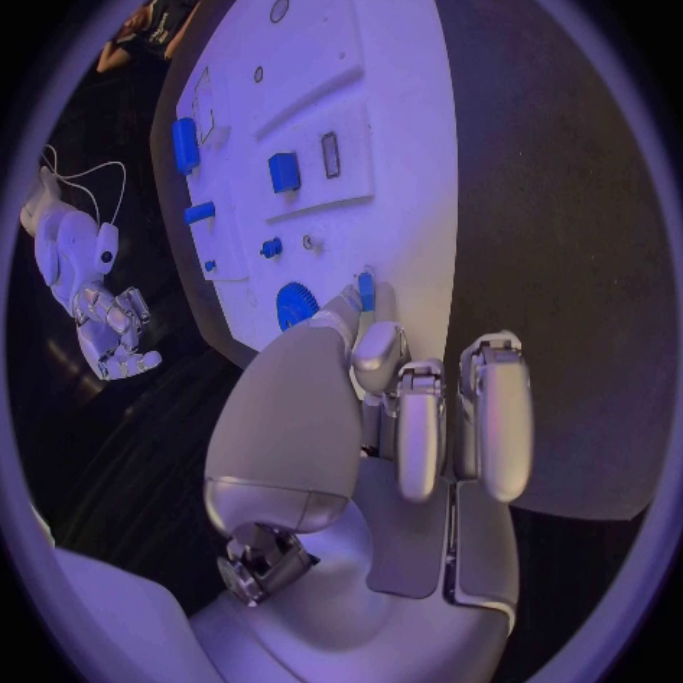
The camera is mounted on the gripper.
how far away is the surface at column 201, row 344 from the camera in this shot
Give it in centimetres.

97.3 centimetres

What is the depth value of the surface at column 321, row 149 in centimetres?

10.7 centimetres

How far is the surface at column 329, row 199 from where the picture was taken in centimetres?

12.3 centimetres

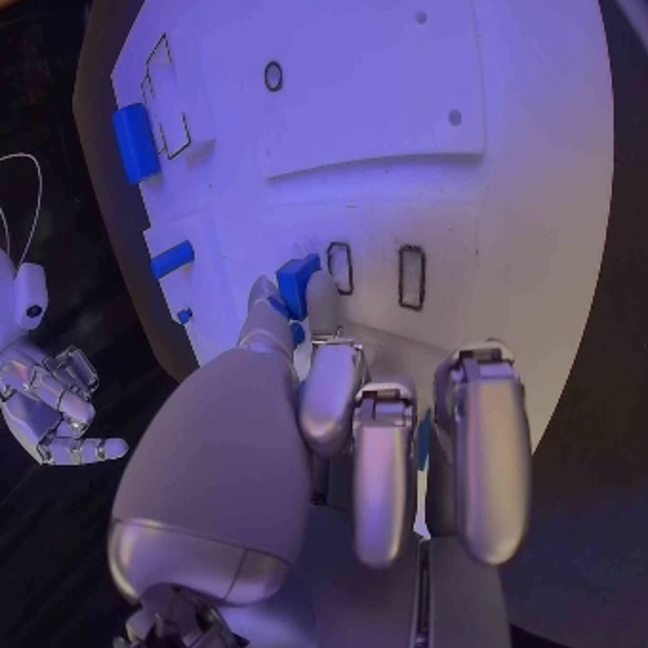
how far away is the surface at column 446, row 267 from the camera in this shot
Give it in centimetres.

10.1 centimetres

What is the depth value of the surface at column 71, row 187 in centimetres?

60.4 centimetres

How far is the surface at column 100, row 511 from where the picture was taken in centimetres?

46.0 centimetres

